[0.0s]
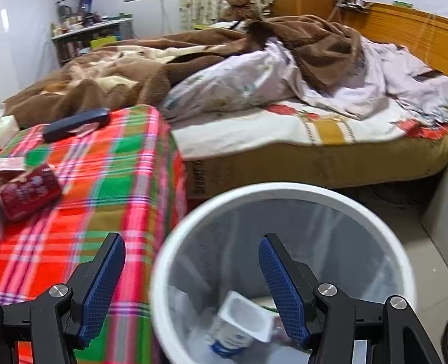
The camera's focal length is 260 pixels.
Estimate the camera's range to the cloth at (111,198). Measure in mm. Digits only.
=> 293
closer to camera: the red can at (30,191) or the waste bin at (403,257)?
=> waste bin
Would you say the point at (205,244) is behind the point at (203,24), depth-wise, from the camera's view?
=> nope
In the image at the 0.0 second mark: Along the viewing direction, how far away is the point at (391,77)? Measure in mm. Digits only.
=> 877
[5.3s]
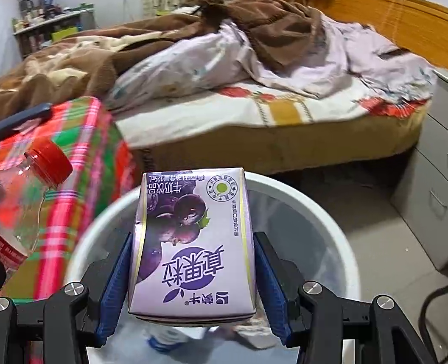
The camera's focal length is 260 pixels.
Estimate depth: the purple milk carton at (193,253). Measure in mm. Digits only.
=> 100
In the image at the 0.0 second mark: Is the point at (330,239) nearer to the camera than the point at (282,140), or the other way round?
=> point at (330,239)
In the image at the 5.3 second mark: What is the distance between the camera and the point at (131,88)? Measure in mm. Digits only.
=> 603
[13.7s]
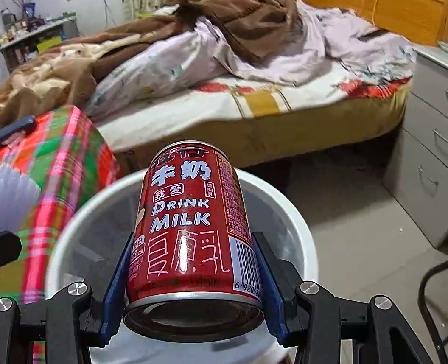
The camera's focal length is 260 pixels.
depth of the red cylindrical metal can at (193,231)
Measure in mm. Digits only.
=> 84
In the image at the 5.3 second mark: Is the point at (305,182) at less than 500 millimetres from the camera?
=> nope
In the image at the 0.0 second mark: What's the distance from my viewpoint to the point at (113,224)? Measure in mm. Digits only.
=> 260
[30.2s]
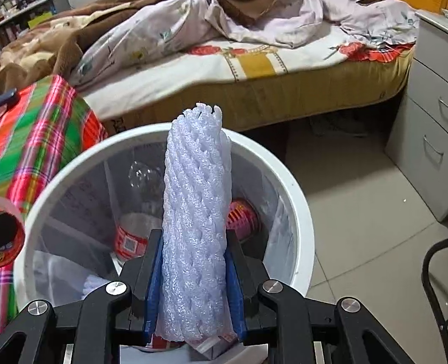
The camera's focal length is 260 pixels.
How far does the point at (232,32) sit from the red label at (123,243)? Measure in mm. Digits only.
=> 711
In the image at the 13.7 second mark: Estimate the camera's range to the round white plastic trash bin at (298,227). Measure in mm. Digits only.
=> 220
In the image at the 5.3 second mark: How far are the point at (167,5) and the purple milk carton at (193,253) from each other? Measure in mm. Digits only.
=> 2698
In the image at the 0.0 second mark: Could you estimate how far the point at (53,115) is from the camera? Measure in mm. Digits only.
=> 570
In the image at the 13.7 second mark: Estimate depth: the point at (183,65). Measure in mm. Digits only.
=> 691
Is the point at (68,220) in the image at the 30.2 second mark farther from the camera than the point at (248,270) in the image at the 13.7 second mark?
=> yep
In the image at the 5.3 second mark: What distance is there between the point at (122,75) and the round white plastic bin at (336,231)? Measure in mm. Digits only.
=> 618
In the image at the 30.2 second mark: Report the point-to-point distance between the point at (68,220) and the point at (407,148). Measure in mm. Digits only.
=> 984
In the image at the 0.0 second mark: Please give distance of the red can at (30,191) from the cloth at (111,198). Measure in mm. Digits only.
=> 104
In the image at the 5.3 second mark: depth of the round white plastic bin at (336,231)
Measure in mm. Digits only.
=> 216
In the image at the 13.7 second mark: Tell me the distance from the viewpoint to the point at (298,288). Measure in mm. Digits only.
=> 78
